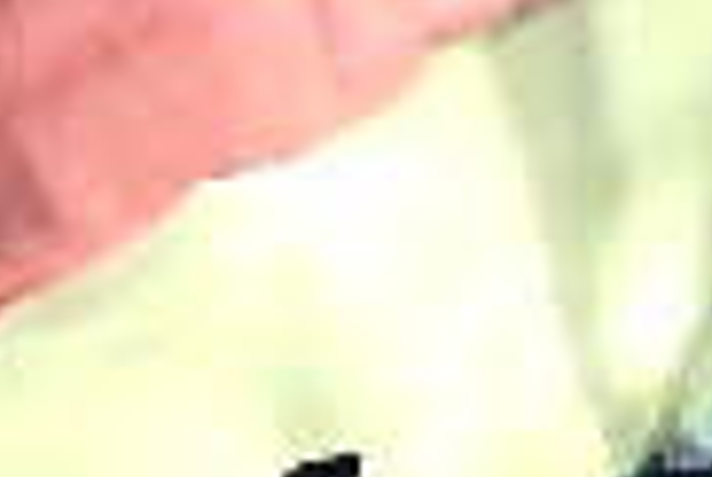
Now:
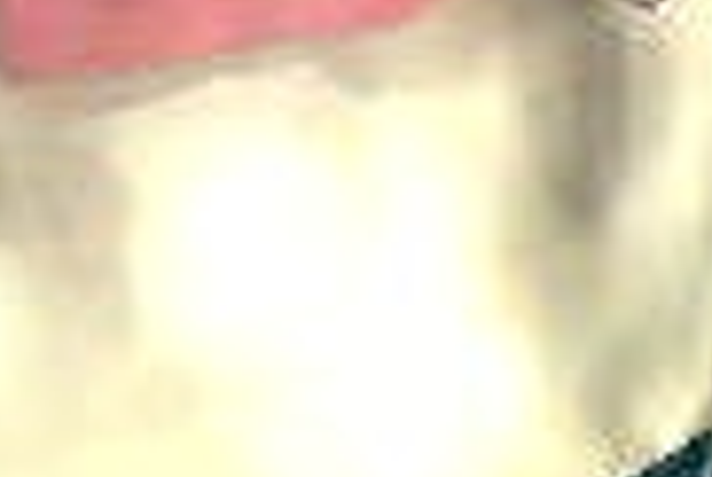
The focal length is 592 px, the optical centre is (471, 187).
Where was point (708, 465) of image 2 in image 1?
[685, 458]
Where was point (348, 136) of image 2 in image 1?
[25, 384]
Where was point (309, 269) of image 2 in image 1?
out of view
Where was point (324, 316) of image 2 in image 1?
out of view
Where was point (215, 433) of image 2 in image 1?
out of view
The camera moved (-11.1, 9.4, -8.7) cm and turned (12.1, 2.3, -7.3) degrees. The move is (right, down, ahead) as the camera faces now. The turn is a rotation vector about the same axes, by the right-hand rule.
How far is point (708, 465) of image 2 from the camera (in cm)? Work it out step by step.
In image 1: (685, 458)
Lens distortion: too large to triangulate
Depth by eye ≈ 51.5 cm
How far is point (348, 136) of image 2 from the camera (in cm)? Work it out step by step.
In image 1: (25, 384)
Lens distortion: too large to triangulate
Depth by eye ≈ 22.2 cm
